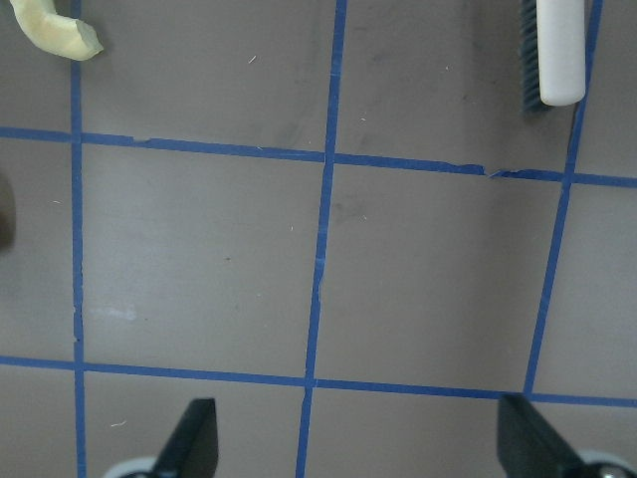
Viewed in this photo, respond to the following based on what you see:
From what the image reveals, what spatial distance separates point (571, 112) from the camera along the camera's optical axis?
1.452 feet

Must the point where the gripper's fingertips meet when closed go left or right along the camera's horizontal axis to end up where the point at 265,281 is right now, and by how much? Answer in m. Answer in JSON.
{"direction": "left", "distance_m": 0.069}

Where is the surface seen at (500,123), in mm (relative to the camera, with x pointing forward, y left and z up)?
(445, -174, 113)

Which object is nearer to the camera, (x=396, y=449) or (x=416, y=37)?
(x=416, y=37)

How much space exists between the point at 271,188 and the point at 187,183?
0.083m

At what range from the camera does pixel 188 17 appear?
1.396ft

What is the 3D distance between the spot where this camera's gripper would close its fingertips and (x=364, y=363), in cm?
34.6

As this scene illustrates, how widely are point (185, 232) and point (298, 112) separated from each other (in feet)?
0.538

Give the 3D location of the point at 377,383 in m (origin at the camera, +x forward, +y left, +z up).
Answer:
(0.501, -0.063, -0.155)

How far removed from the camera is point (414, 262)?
47.3cm

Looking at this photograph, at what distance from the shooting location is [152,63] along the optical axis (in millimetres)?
434

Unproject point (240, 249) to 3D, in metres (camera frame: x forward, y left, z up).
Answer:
(0.470, 0.081, -0.009)

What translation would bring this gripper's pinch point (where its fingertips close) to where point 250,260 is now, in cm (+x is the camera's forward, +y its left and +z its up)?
(31.2, 8.3, 3.8)

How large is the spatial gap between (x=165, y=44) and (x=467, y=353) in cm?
43.2

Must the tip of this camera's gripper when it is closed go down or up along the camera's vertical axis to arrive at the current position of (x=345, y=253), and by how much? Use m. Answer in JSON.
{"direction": "up", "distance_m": 0.045}

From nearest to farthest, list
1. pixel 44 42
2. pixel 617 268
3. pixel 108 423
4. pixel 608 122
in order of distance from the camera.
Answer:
pixel 44 42 < pixel 608 122 < pixel 617 268 < pixel 108 423

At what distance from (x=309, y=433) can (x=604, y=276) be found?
35.7cm

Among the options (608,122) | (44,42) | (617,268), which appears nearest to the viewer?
(44,42)

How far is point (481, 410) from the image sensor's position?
508 millimetres

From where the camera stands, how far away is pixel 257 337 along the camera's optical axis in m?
0.489

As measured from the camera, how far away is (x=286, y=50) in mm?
431

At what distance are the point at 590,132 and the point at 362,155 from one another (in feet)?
0.729

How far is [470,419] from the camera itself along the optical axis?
1.674ft

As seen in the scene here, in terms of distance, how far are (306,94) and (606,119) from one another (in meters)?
0.291

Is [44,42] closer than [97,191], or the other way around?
[44,42]

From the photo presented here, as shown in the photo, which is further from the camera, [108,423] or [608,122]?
[108,423]

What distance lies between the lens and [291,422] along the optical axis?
510 mm
